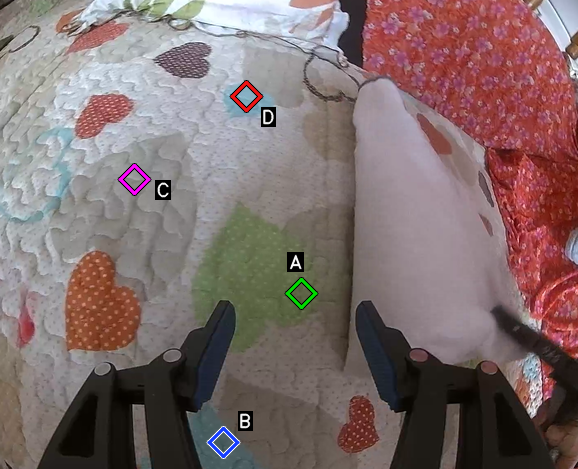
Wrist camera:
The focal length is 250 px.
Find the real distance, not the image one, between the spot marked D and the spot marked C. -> That's roughly 14.1 centimeters.
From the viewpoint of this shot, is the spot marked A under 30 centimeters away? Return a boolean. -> true
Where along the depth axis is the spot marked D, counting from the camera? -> Depth: 22.6 centimeters.
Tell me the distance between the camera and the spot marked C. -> The camera is 15.4 centimeters from the spot marked C.
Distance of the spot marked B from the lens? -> Estimated at 10.6 centimeters.
